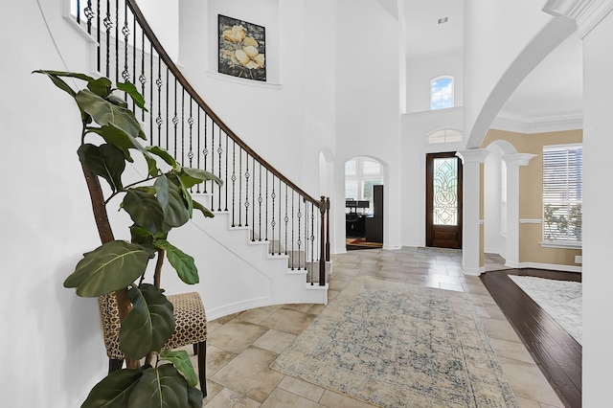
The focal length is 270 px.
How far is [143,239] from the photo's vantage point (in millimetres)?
1066

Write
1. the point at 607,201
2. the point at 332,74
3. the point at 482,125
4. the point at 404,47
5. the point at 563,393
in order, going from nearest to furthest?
the point at 607,201
the point at 563,393
the point at 482,125
the point at 332,74
the point at 404,47

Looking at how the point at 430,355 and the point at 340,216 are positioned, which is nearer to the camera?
the point at 430,355

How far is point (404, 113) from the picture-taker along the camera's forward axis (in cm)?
727

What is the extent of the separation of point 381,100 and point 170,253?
6.80m

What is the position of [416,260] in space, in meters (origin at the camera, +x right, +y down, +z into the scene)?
(2.28, 1.19, 5.59)

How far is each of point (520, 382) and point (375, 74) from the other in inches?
261

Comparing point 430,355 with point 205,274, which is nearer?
point 430,355

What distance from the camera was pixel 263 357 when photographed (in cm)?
214

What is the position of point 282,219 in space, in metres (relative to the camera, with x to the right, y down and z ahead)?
(-0.41, 0.26, 4.45)

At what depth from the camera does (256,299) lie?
3.10 m

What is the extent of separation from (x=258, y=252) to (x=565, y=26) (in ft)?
9.60

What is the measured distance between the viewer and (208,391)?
5.83 ft

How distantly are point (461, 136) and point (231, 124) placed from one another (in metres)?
5.80

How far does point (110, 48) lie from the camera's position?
2658 mm

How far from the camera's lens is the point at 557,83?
369 centimetres

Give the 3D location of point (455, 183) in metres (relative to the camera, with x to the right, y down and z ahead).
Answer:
(3.81, -0.53, 6.85)

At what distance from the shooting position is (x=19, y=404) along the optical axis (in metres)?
1.08

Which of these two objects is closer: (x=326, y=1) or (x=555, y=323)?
(x=555, y=323)

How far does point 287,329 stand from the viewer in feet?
8.56

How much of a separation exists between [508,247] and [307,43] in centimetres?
553

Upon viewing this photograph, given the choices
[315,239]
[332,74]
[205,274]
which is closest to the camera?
[205,274]

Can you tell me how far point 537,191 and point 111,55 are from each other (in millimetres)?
6886
